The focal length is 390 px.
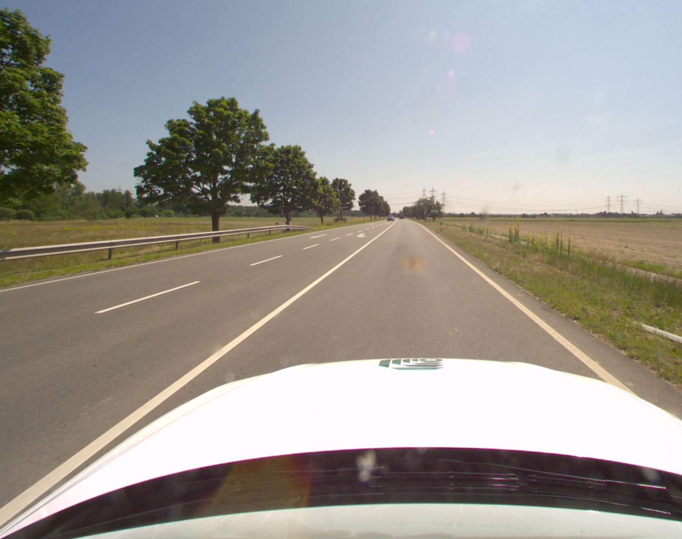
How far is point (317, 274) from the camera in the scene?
10.3 meters

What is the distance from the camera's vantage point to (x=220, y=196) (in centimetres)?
2445

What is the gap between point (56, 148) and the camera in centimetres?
1309

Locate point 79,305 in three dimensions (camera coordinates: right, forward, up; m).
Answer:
(-4.58, 8.07, -0.55)

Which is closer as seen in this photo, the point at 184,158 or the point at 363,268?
the point at 363,268

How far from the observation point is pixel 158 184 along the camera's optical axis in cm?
2515

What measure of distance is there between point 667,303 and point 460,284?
368cm

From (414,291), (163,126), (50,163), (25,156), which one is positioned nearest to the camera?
(414,291)

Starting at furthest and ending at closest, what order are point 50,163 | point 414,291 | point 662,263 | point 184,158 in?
point 184,158 > point 662,263 > point 50,163 > point 414,291

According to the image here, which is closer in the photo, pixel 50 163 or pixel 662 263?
pixel 50 163

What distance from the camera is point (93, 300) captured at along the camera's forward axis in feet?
27.6

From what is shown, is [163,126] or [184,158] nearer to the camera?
[184,158]

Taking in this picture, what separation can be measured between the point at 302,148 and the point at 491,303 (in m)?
39.8

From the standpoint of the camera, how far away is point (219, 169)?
24.1 m

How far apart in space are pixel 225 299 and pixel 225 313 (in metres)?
1.23

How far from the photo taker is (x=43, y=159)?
43.5ft

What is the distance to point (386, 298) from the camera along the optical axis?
7.17m

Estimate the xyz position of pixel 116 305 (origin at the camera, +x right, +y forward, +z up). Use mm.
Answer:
(-3868, 7830, -552)

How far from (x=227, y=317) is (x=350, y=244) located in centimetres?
1444

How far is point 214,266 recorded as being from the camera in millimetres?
13245

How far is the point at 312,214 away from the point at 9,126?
47471 millimetres

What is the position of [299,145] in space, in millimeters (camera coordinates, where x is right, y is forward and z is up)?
(-4394, 42807, 13445)

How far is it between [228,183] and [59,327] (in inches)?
900
